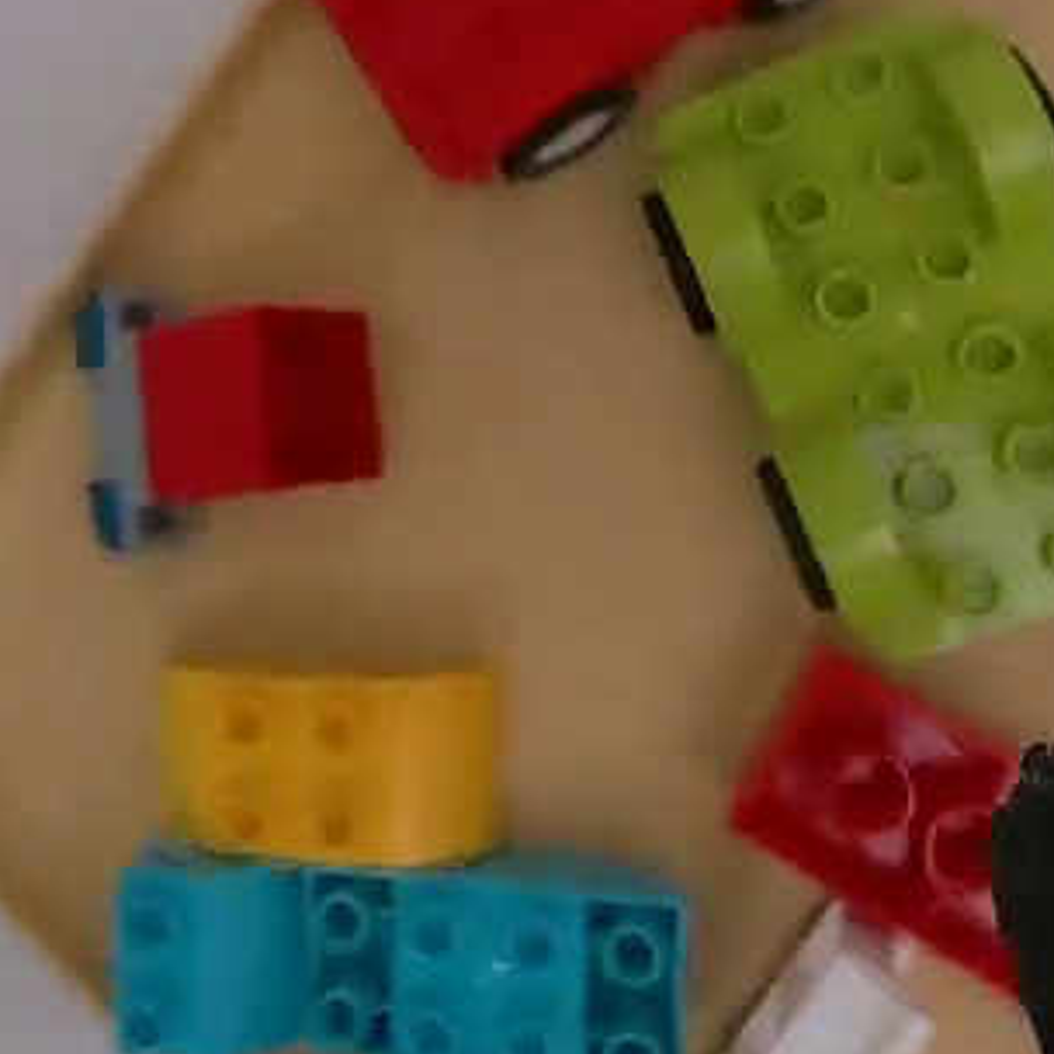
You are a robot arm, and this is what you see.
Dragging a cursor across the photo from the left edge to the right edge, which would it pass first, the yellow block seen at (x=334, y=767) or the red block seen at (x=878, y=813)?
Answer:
the yellow block
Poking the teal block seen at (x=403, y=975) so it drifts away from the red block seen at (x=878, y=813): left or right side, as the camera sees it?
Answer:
right
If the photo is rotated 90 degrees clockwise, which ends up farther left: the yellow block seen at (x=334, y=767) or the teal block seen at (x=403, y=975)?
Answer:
the teal block
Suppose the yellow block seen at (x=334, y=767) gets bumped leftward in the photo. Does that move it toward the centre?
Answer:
no
